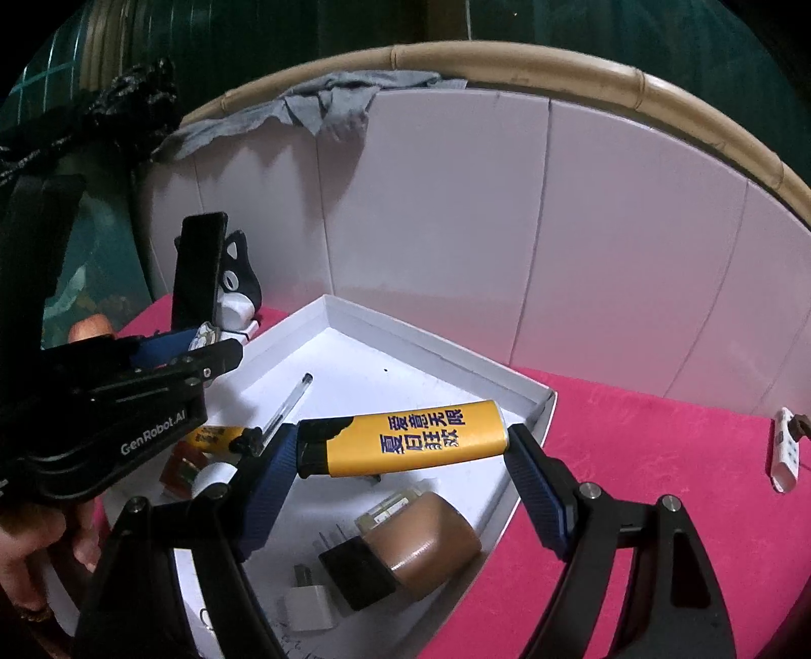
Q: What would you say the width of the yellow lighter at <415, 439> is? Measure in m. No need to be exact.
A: I'd estimate 0.02 meters.
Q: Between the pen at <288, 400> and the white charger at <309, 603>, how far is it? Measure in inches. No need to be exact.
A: It comes to 7 inches.
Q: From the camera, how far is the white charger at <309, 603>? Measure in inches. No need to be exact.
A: It's about 5 inches away.
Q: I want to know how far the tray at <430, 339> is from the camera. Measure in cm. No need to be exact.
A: 28 centimeters, roughly.
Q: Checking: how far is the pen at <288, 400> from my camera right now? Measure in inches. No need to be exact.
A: 10 inches.
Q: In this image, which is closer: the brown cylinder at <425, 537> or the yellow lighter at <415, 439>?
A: Pretty sure it's the yellow lighter.
